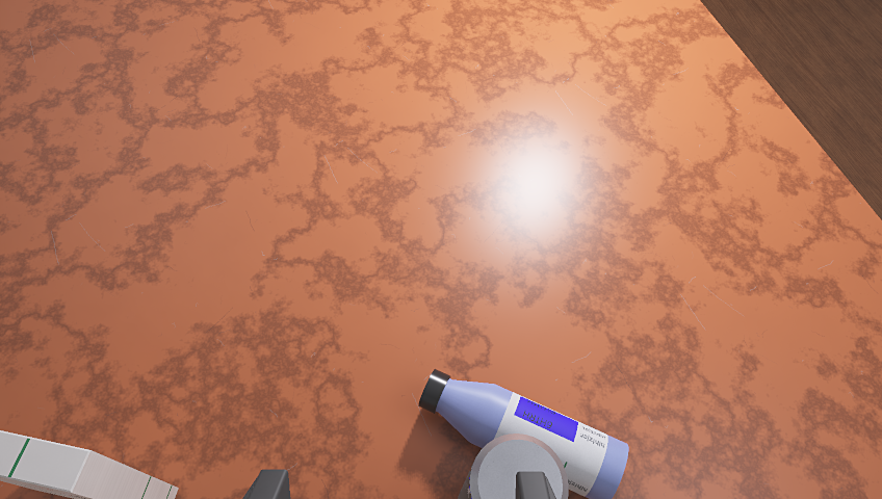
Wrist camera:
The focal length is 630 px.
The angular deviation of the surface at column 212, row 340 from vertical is 90°.
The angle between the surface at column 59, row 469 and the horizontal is 0°.
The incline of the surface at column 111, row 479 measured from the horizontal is 90°.
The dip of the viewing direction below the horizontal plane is 61°.
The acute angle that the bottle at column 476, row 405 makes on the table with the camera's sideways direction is 24°.
